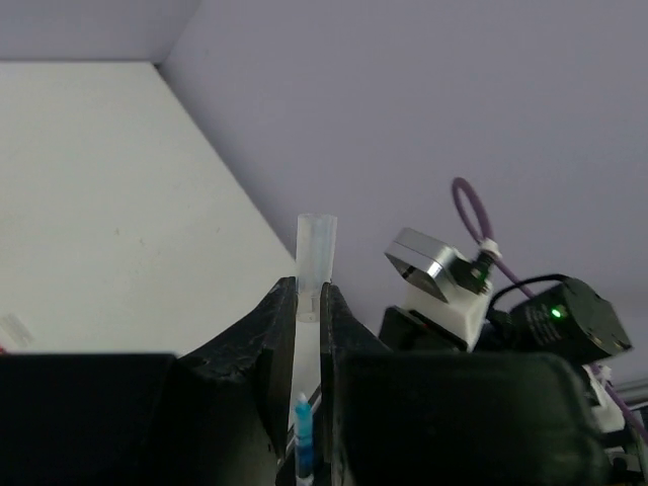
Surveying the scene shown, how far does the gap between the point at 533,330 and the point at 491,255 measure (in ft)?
0.25

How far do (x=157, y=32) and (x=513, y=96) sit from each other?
24.98 inches

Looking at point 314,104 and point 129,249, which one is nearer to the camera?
point 129,249

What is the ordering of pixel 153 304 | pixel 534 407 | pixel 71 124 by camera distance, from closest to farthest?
pixel 534 407 < pixel 153 304 < pixel 71 124

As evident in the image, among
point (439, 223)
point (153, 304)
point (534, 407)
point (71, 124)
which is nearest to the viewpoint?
point (534, 407)

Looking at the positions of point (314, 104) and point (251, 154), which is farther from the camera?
point (251, 154)

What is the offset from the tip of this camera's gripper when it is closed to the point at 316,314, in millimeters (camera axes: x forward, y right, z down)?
(0, 3, 9)

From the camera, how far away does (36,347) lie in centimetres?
44.1

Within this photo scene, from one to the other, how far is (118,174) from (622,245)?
78.5cm

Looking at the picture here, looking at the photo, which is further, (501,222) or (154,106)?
(154,106)

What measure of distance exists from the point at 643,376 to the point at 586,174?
13.88 inches

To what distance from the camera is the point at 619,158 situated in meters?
0.56

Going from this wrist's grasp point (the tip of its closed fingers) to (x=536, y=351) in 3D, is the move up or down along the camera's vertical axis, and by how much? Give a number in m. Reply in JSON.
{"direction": "down", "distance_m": 0.057}

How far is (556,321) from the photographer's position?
0.27 m

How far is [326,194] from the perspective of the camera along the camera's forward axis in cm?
78.3

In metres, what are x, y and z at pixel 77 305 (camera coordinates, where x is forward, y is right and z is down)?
(0.491, -0.307, 0.073)

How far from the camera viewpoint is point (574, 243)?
62.8cm

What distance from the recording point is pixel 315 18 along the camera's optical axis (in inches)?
26.25

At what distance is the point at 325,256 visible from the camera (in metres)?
0.14

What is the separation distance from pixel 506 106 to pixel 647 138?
188mm

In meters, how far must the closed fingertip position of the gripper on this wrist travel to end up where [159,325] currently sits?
0.47

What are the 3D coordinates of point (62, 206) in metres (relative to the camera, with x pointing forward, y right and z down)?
(0.533, -0.354, -0.055)

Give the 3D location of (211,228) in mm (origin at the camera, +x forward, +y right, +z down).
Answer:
(704, -200, -32)

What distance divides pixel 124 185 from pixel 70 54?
0.24 metres

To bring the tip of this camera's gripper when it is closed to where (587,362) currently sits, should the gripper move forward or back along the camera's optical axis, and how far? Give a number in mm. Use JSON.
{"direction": "forward", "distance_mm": 116}

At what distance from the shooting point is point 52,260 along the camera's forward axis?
49.3cm

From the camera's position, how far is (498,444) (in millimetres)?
30
